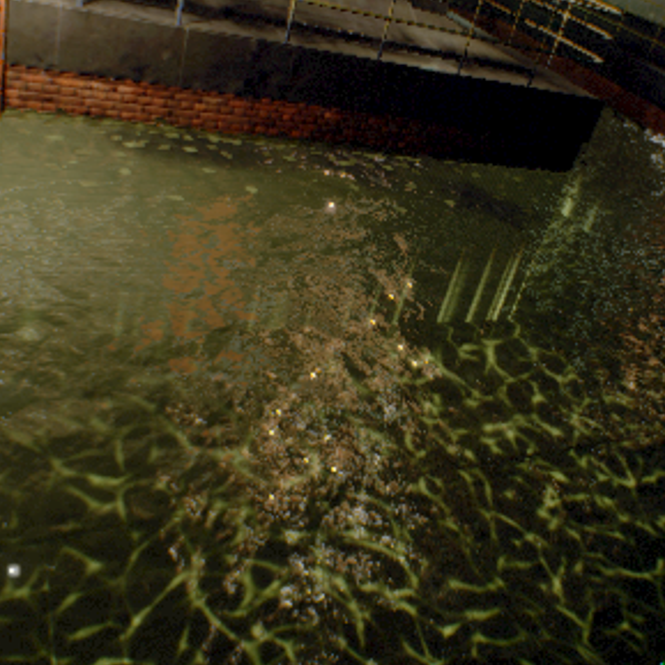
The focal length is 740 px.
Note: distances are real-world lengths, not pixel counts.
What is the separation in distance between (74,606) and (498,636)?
4641mm

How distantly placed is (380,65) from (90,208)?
395cm

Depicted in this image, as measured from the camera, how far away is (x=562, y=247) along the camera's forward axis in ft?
57.8

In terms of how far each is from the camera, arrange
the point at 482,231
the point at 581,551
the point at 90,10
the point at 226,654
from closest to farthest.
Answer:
the point at 90,10
the point at 226,654
the point at 581,551
the point at 482,231

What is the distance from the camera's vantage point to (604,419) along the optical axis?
12651 mm

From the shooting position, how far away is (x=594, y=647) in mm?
9127

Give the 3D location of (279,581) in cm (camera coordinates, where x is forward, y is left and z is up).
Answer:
(916, 53, -284)

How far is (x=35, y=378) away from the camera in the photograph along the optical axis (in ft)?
32.6

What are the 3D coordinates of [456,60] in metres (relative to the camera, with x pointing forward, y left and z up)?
(10.45, -1.87, 4.06)

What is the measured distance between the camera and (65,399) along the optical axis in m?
9.95

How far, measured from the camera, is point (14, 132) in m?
8.36

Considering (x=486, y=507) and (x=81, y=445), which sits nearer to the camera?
(x=81, y=445)

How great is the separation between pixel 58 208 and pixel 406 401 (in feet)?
18.4

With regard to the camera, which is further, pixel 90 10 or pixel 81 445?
pixel 81 445

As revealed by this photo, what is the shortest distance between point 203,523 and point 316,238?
399 centimetres

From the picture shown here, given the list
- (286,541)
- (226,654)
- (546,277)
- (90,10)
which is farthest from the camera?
(546,277)

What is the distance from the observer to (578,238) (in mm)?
17637

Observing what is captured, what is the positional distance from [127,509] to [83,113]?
454 cm

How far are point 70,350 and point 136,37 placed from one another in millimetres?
4119

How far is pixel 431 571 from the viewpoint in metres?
9.60

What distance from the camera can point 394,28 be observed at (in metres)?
10.4

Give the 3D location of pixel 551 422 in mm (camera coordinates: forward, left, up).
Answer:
(12251, -3738, -1485)

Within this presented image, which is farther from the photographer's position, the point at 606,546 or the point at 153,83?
the point at 606,546
